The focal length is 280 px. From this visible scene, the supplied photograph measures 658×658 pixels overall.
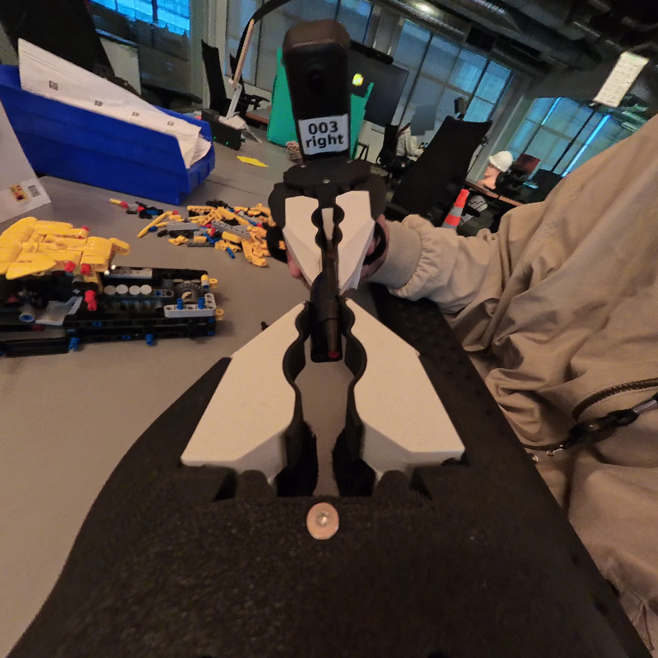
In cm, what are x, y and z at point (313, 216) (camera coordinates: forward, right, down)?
(19.4, -1.1, -7.9)

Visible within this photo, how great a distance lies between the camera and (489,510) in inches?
2.16

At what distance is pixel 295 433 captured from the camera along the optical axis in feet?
0.233

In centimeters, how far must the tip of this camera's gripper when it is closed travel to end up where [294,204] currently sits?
9.9

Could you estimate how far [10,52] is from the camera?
6.462 feet

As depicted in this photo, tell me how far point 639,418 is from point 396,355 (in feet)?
0.811

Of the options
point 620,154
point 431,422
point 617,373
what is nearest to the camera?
point 431,422

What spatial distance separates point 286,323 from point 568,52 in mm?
7047

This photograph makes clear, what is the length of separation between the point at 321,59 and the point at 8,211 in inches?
14.78

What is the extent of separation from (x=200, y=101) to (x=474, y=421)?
1.791m

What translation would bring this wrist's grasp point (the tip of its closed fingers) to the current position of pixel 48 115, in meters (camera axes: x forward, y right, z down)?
(0.208, -0.367, -0.265)

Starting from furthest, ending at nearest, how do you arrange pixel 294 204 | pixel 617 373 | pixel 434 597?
1. pixel 617 373
2. pixel 294 204
3. pixel 434 597

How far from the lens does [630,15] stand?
11.258 ft

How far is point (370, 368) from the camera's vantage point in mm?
90

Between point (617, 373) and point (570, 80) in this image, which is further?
point (570, 80)

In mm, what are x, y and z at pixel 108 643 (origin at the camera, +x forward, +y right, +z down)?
(37, -30, 42)

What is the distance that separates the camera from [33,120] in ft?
1.193

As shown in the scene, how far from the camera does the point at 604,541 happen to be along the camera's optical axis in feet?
0.665

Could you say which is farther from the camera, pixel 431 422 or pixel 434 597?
pixel 431 422

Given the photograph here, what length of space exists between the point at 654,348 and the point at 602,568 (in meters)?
0.177

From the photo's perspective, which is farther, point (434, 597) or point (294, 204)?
point (294, 204)

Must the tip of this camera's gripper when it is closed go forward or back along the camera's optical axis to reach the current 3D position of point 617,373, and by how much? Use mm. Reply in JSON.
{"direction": "forward", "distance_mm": 91}

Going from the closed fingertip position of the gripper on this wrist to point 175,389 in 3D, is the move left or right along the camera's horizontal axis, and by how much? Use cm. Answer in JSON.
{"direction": "left", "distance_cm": 11.7}

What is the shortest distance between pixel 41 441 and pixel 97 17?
659.2 centimetres

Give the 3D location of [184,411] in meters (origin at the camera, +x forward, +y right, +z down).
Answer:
(0.075, -0.039, 0.022)

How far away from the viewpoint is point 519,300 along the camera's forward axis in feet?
1.102

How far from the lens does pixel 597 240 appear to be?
0.916 feet
